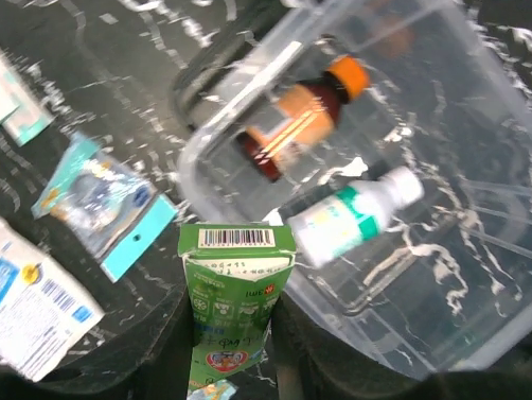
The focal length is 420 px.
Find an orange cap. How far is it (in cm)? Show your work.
Pixel: (347, 69)
Opposite edges: (337, 59), (362, 91)
Size in pixels = √((362 − 337)² + (91 − 59)²) = 41 px
True size ≈ 2.8 cm
Depth = focal length × true size ÷ size in pixels = 420 × 2.8 ÷ 41 = 28.7 cm
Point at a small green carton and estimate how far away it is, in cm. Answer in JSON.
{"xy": [238, 265], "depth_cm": 11.7}
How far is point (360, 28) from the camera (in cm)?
27.9
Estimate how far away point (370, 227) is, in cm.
30.6
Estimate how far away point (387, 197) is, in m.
0.307
